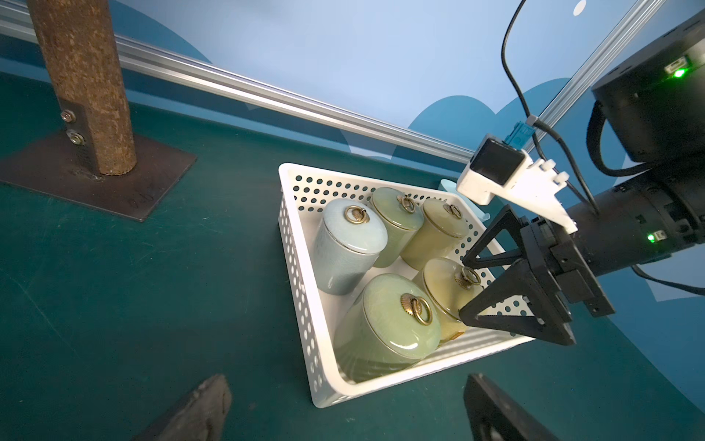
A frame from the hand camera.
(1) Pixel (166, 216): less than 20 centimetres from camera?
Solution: nope
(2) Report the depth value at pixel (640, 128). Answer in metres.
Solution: 0.156 metres
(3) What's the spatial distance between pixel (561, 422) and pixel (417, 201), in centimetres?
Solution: 33.6 centimetres
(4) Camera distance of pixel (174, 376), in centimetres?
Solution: 19.7 centimetres
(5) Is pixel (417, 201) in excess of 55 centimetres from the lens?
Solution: nope
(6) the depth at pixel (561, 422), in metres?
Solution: 0.317 metres
